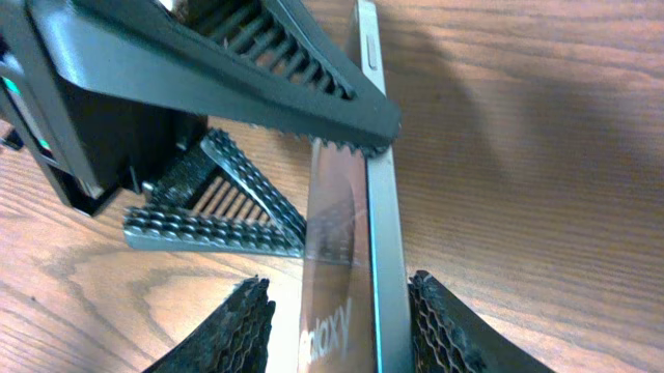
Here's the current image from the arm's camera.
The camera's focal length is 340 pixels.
### How far does the camera sit from the phone @ (x=349, y=258)? Roughly is fine.
96 mm.

### How far does the camera sit from point (x=607, y=52)? Roughly is fine.
229 mm.

### How far does the camera sit from point (x=241, y=230)? Roughly is fine.
154 mm.

### How far does the camera sit from point (x=135, y=61)? Roughly is fine.
68 mm.

### How far does the camera sit from point (x=33, y=328)? Roughly is fine.
304 mm.

### How far does the camera sit from point (x=289, y=319)? Roughly is fine.
243 mm.

